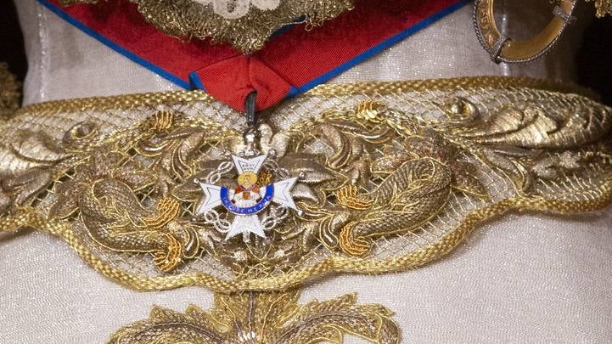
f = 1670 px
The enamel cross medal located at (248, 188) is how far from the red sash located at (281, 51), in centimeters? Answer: 8.7 cm
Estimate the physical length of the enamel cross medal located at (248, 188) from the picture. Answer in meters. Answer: 0.071 m
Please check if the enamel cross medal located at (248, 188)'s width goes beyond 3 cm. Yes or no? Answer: yes
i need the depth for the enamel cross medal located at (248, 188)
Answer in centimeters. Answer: 84.5 cm
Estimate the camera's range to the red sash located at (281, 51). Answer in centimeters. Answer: 89.8 cm
